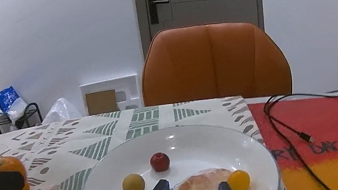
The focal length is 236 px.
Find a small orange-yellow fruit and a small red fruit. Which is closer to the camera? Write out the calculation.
Small orange-yellow fruit: pixel (238, 182), depth ~ 23.4 cm
Small red fruit: pixel (159, 162), depth ~ 28.8 cm
Compare the depths: 23.4 < 28.8
Closer: small orange-yellow fruit
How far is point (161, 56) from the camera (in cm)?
67.6
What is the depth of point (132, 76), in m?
1.623
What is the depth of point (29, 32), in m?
1.400
